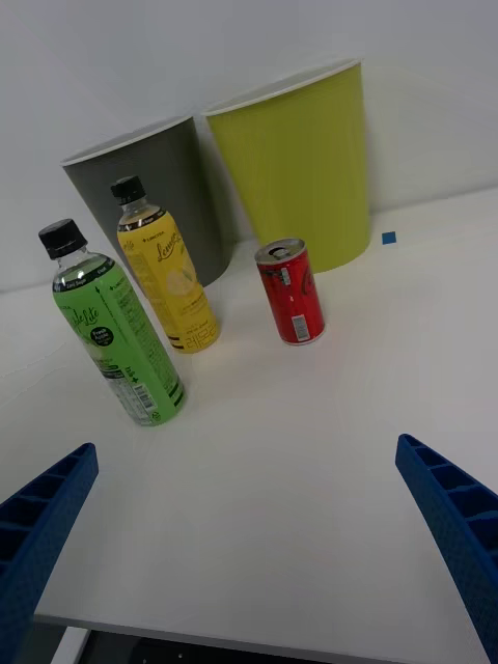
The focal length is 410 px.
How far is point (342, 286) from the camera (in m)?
0.519
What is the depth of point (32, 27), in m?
0.599
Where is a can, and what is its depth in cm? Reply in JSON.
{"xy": [292, 292], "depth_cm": 40.6}
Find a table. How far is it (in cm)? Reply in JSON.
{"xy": [310, 497], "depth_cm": 29.8}
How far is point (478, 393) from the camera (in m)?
0.326
